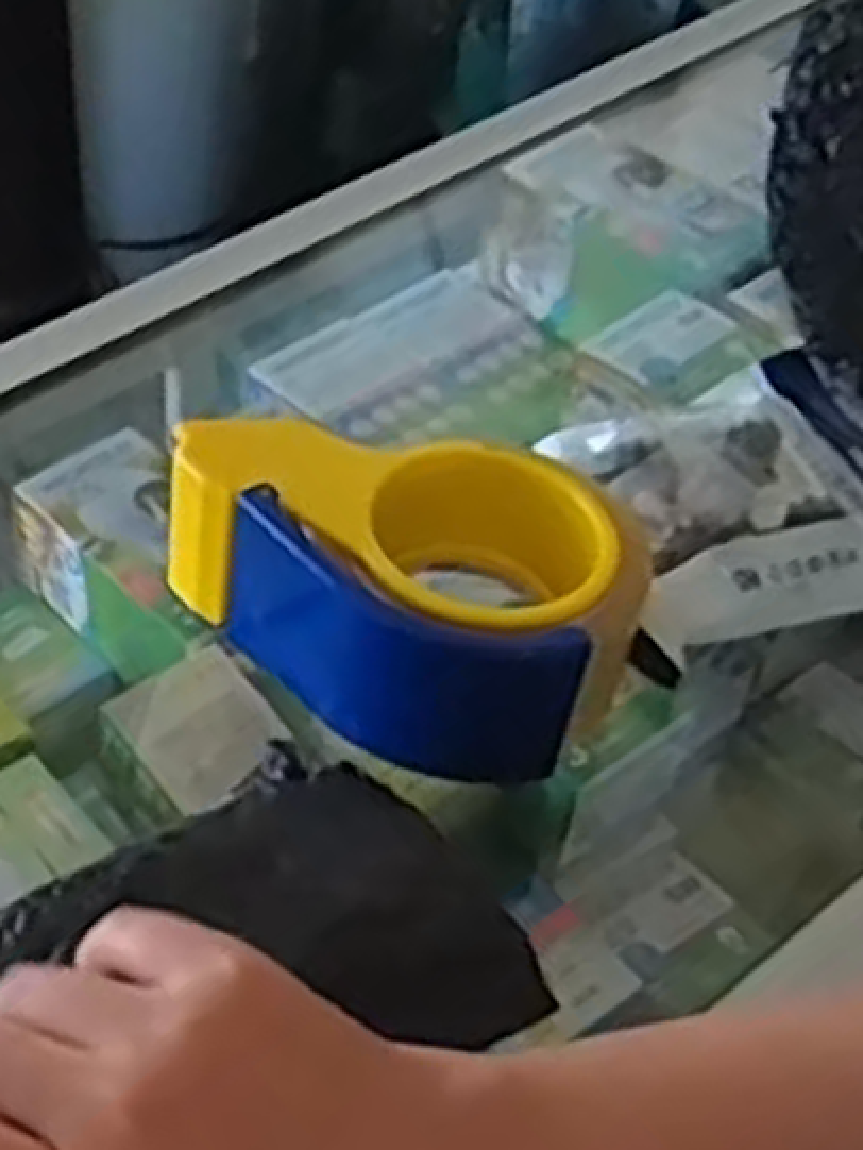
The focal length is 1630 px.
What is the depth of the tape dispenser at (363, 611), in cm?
49.4
